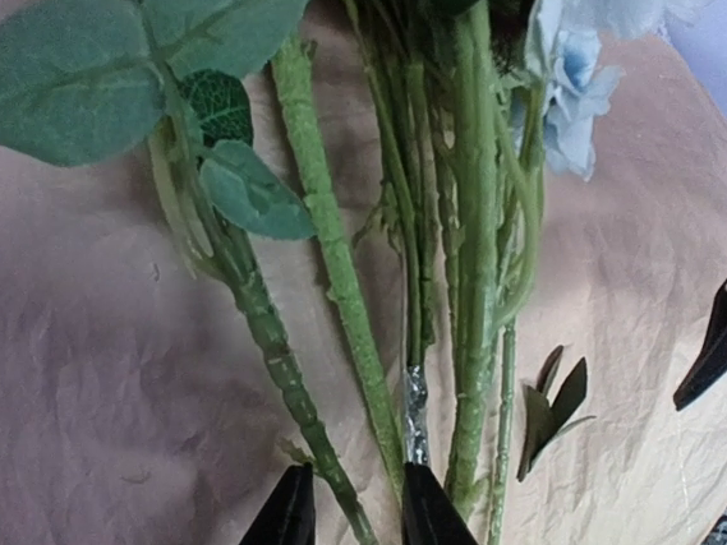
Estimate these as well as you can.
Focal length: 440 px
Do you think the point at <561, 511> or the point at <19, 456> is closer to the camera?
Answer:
The point at <19, 456>.
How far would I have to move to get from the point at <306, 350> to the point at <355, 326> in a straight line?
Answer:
0.015 meters.
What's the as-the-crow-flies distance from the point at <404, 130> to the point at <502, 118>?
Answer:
0.027 meters.
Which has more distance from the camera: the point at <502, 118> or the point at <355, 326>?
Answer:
The point at <355, 326>.
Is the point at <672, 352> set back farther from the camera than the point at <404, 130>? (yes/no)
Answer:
Yes.
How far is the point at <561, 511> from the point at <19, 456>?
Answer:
0.211 meters.
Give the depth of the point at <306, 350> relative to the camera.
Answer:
0.113 meters.
